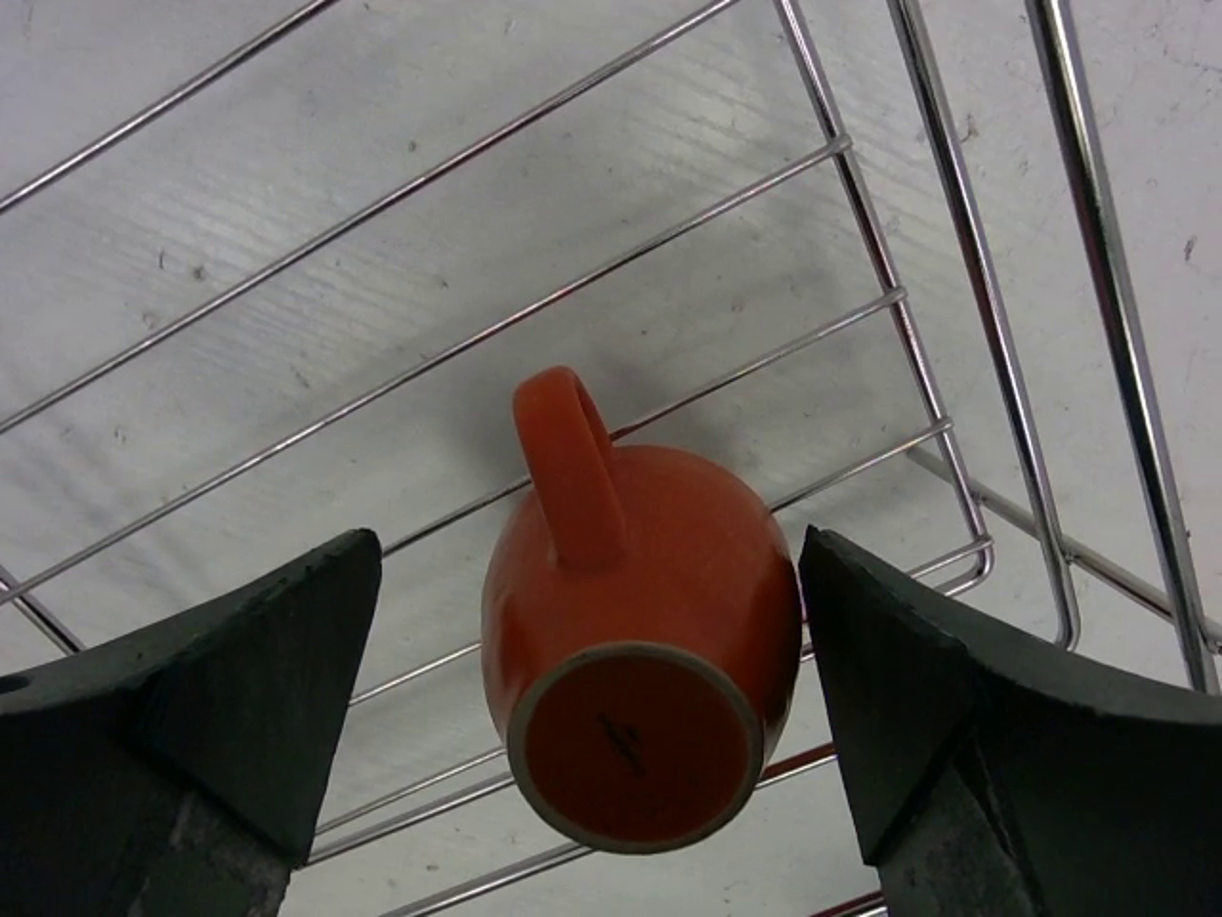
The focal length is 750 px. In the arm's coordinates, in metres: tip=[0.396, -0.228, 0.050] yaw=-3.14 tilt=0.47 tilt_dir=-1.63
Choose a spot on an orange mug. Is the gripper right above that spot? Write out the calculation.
Orange mug: pixel (642, 606)
Spot straight below the gripper: (581, 587)
Gap right in the picture ≈ 0.010 m
Gap up in the picture ≈ 0.018 m (measured in the arm's xy plane; from this camera angle, the point appears below the landing spot)
Picture right, in the arm's axes = (cos(yaw), sin(yaw)) = (cos(-3.14), sin(-3.14)) = (-1.000, -0.002)
Picture up, in the arm's axes = (-sin(yaw), cos(yaw)) = (0.002, -1.000)
Move = gap right · picture right + gap up · picture up = 0.010 · (-1.000, -0.002) + 0.018 · (0.002, -1.000) = (-0.010, -0.018) m
Goal = tip + move = (0.396, -0.228) + (-0.010, -0.018) = (0.386, -0.246) m
Length of the move = √((-0.010)² + (-0.018)²) = 0.021 m
Lined up (within 0.02 m)? 0.021 ≥ 0.02, so no
